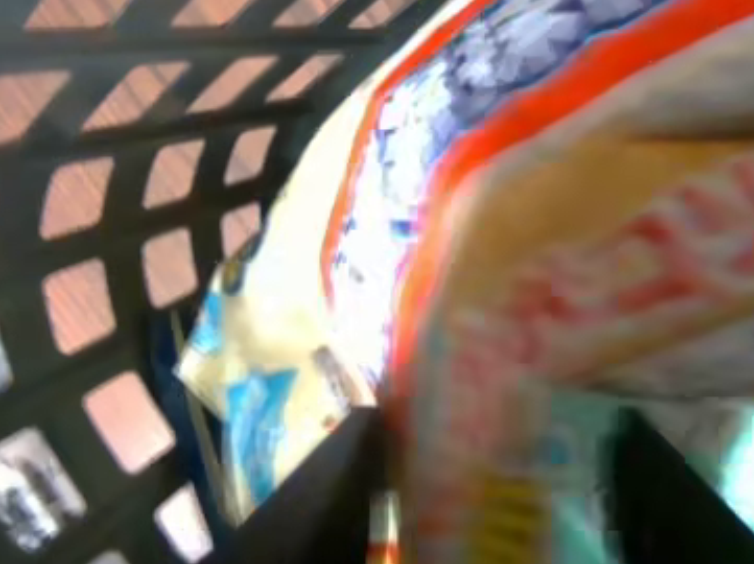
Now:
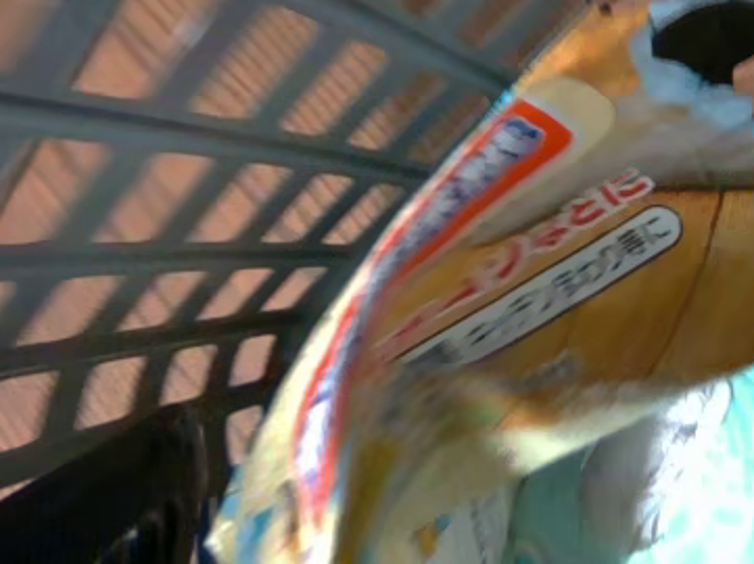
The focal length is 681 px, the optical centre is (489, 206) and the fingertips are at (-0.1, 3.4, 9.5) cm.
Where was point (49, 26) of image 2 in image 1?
out of view
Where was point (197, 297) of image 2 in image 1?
[184, 90]
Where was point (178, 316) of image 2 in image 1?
[160, 111]
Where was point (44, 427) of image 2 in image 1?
out of view
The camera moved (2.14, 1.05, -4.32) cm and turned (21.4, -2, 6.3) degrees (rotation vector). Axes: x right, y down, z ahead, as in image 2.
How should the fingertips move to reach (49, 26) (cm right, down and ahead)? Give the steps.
In image 1: out of view, so can't triangulate
Estimated depth: about 9.4 cm
Right of the camera = (x - centre x) * depth / focal length = (49 - 489) * 9.4 / 681 = -6.1 cm
Down from the camera = (y - centre y) * depth / focal length = (26 - 206) * 9.4 / 681 = -2.5 cm
From the fingertips = (right, down, depth) - fingertips = (-6.1, -2.5, 9.4) - (-0.1, 3.4, 9.5) = (-6.0, -5.9, -0.1) cm
Between the fingers? no
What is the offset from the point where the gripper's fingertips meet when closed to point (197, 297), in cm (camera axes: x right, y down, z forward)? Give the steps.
In image 1: (184, 90)
Lens distortion: small
Corrected for the turn = (184, 90) rotated by (-21.4, 2, -6.3) degrees = (211, 380)
Shift in y = 380 - 297 = 83 px
Pixels from centre = 380 - 206 = 174 px
Depth = (focal length * move down - pixels from centre * move ahead) / shift = (681 * 1.05 - 174 * (-4.32)) / 83 = (715.05 - (-751.68)) / 83 = 1466.73 / 83 = 17.7 cm
Right of the camera = (x - centre x) * depth / focal length = (197 - 489) * 17.7 / 681 = -7.6 cm
Down from the camera = (y - centre y) * depth / focal length = (297 - 206) * 17.7 / 681 = 2.4 cm
From the fingertips = (right, down, depth) - fingertips = (-7.6, 2.4, 17.7) - (-0.1, 3.4, 9.5) = (-7.5, -1.0, 8.2) cm
Between the fingers? no
